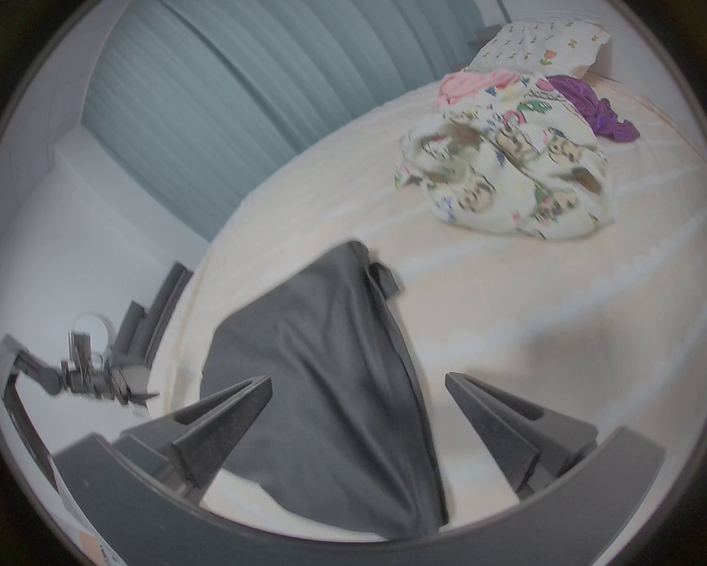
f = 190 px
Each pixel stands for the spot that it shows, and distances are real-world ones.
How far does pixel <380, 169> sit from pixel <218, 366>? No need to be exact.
17 inches
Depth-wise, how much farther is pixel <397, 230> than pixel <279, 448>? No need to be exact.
3 inches
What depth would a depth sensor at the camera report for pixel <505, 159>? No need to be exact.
5 inches
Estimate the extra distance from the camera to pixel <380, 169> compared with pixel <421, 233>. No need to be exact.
5 inches
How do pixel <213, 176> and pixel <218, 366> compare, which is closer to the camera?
pixel <218, 366>
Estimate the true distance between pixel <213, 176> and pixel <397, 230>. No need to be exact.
81 inches
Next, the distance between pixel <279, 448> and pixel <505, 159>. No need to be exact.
13 inches
